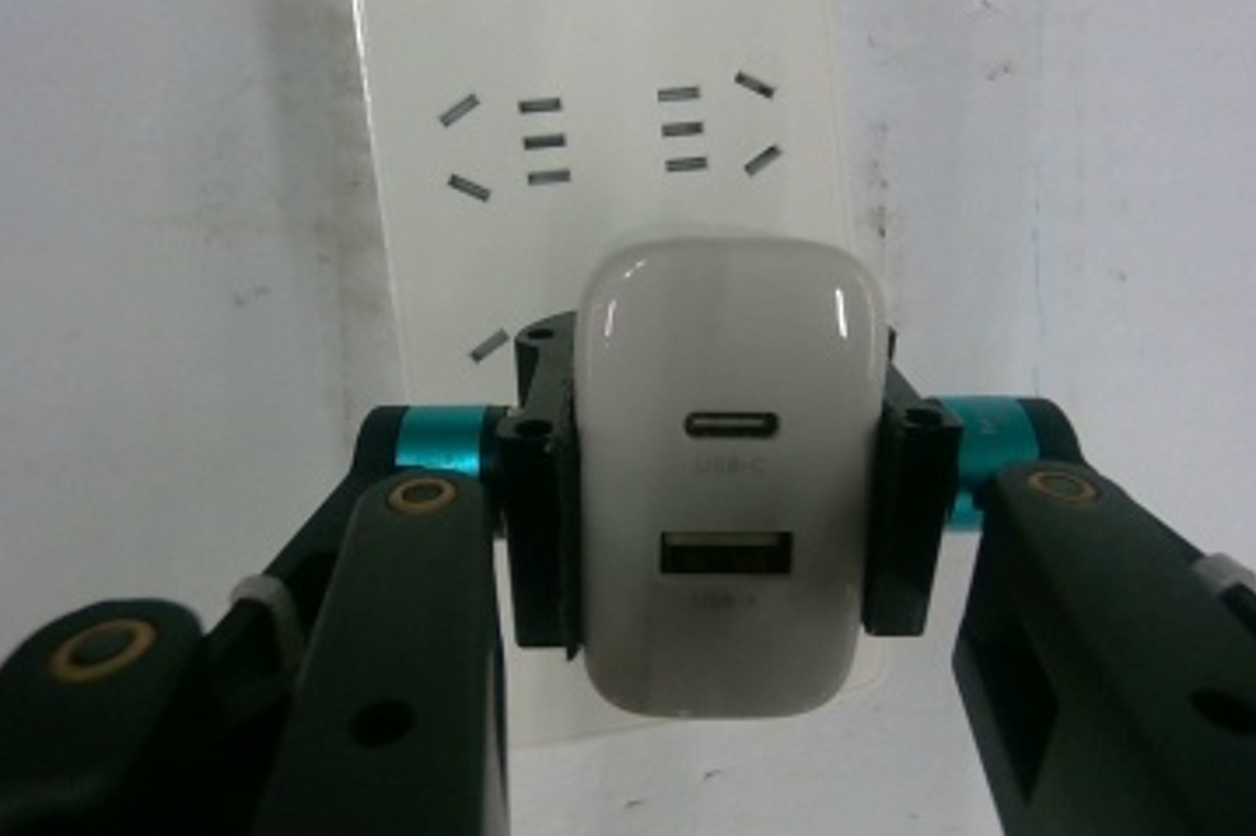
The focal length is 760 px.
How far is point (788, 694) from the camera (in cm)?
9.1
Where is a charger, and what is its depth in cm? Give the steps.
Pixel: (732, 351)
Endpoints: (582, 477), (869, 477)
Size in the image = 869 − 582 = 287 px
Real size ≈ 3.2 cm
Distance from the camera = focal length × real size / size in the image = 760 × 3.2 / 287 = 8.5 cm
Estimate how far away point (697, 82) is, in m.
0.139
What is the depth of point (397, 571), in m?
0.063
